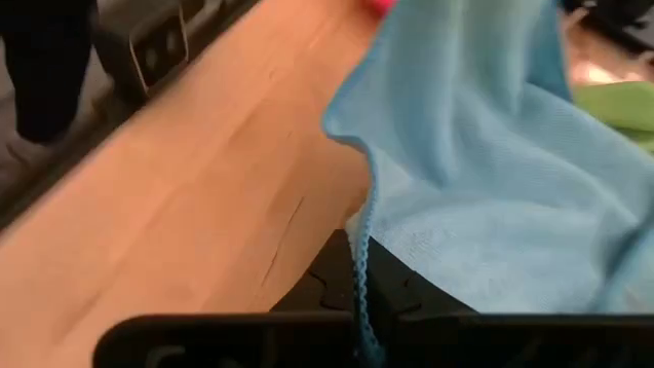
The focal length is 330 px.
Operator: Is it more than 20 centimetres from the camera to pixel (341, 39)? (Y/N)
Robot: Y
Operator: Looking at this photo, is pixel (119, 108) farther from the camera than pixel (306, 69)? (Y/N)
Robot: N
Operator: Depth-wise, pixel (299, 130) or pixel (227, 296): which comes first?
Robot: pixel (227, 296)
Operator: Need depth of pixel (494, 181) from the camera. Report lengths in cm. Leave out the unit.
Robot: 21.7
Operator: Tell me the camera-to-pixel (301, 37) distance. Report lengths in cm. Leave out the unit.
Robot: 28.3
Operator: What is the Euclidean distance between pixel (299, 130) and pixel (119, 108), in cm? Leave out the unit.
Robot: 11.6
